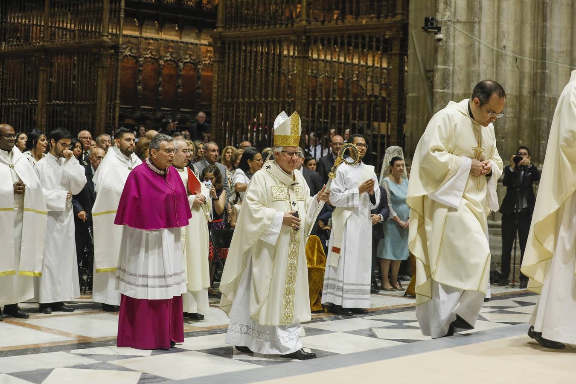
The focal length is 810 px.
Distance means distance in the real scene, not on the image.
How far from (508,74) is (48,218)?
614cm

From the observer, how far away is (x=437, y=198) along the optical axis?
5984 millimetres

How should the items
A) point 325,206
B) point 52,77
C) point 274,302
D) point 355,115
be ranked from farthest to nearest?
point 52,77
point 355,115
point 325,206
point 274,302

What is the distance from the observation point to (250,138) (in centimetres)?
1222

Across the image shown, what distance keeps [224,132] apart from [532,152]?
460 centimetres

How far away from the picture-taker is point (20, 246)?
7379 millimetres

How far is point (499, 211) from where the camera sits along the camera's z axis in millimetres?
10438

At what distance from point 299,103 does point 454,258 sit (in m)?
6.23

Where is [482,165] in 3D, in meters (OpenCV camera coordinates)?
(1.45, -0.20, 6.06)

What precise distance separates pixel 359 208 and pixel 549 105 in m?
3.82

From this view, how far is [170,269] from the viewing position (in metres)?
5.97

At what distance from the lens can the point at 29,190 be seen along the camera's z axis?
7375mm

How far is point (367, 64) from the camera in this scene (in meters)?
11.1

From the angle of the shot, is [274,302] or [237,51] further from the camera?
[237,51]

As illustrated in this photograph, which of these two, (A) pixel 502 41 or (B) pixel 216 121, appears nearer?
(A) pixel 502 41

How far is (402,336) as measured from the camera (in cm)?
666

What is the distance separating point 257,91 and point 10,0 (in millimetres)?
6418

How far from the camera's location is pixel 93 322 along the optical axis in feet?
23.4

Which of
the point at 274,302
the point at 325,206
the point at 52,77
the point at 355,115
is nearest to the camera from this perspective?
the point at 274,302

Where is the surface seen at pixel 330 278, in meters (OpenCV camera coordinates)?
(0.42, 0.87, 8.15)

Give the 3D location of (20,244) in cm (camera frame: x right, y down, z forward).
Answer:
(-243, 48, 738)

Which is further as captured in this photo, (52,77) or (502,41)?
(52,77)

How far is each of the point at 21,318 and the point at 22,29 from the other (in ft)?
30.2
